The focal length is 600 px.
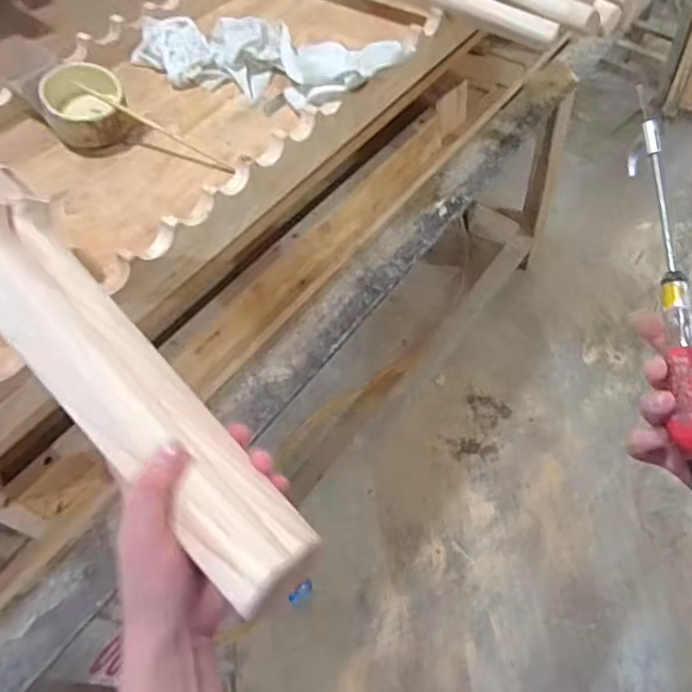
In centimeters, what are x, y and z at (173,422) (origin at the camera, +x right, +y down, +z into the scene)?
(-10.4, 4.5, 41.8)

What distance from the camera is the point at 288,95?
0.724m

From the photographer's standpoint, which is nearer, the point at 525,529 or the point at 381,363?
the point at 525,529

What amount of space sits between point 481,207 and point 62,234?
1419 millimetres

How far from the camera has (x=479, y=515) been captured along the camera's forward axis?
1.372 m

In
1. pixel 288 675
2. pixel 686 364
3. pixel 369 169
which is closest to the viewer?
pixel 686 364

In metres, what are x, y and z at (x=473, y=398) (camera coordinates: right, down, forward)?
(0.339, 0.129, 1.529)

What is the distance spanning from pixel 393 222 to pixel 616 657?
0.988 meters

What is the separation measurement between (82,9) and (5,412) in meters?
0.701

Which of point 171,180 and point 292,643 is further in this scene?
point 292,643

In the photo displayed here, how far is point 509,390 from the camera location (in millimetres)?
1513

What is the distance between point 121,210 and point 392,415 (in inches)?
34.39

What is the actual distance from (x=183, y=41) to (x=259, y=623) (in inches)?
43.48

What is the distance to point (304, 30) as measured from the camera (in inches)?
32.58

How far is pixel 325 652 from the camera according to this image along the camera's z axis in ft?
4.269

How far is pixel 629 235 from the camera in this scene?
1695mm

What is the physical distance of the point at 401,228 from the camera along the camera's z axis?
0.872m

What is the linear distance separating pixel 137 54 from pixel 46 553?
0.598 metres

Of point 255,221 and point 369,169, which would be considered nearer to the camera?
point 255,221

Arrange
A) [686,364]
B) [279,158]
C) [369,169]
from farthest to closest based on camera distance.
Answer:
[369,169] > [279,158] > [686,364]

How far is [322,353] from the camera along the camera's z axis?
2.565 ft

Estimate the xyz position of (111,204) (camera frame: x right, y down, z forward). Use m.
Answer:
(-0.244, -0.158, 0.691)

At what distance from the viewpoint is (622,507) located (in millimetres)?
1324
